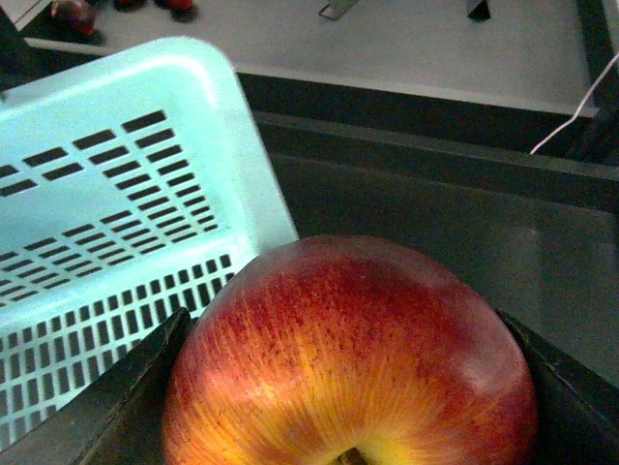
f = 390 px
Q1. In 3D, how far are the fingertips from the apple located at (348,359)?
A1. My estimate: 39 millimetres.

